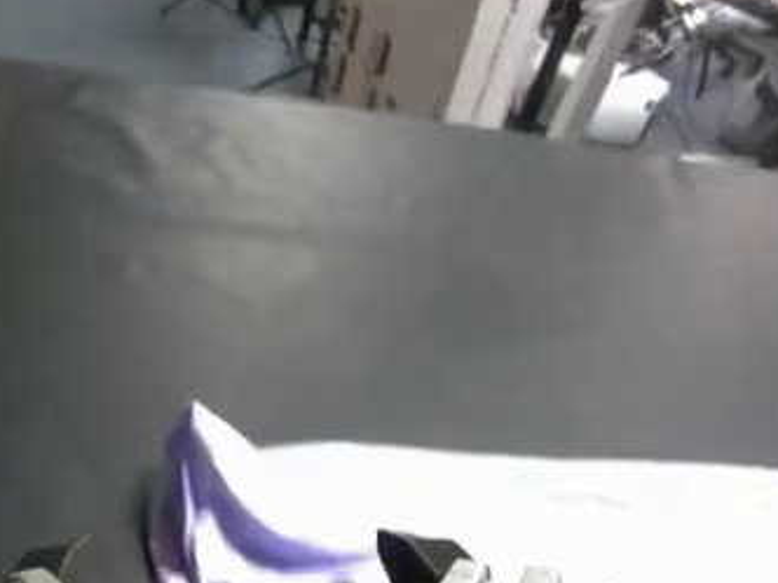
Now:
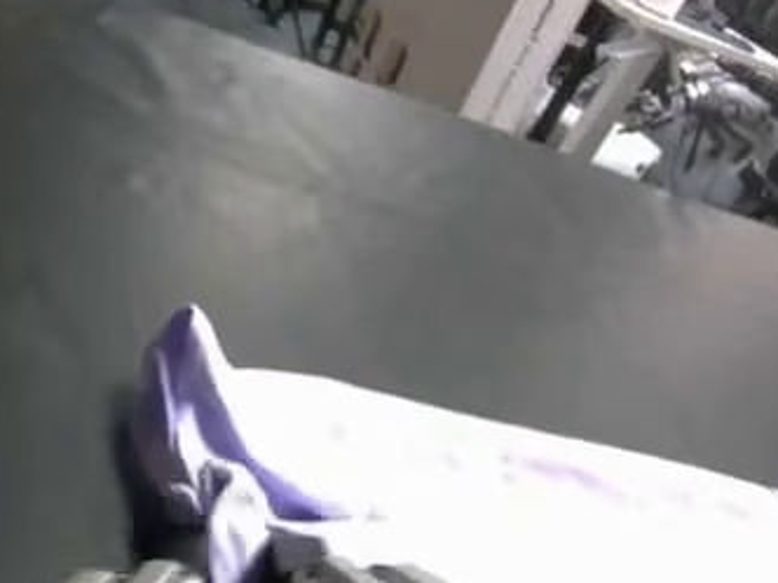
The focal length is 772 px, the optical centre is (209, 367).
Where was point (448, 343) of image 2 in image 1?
[459, 375]
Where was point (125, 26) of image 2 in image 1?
[101, 102]
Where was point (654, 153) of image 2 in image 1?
[662, 87]
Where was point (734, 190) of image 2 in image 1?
[752, 108]
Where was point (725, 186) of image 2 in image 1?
[742, 105]
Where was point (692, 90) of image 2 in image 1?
[689, 20]
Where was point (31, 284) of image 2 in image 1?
[44, 398]
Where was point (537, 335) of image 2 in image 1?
[549, 348]
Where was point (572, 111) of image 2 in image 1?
[571, 60]
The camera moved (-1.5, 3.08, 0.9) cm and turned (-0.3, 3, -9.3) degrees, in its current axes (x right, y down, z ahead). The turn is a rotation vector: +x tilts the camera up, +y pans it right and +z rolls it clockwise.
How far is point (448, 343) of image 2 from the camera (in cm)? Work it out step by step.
In image 1: (459, 375)
Lens distortion: small
With the camera's turn undone = (459, 375) rotated by (0.3, -3, 9.3) degrees = (411, 407)
Shift in y = 407 − 343 = 64 px
Pixels from centre = 407 − 367 = 40 px
Depth = (focal length × move down − pixels from centre × move ahead) ÷ shift = (772 × 3.08 − 40 × 0.9) ÷ 64 = (2377.76 − 36) ÷ 64 = 2341.76 ÷ 64 = 36.6 cm
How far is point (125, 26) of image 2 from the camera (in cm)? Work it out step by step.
In image 1: (101, 102)
Lens distortion: small
With the camera's turn undone = (101, 102) rotated by (0.3, -3, 9.3) degrees = (105, 78)
Shift in y = 78 − 26 = 52 px
Pixels from centre = 78 − 367 = -289 px
Depth = (focal length × move down − pixels from centre × move ahead) ÷ shift = (772 × 3.08 − (-289) × 0.9) ÷ 52 = (2377.76 − (-260.1)) ÷ 52 = 2637.86 ÷ 52 = 50.7 cm
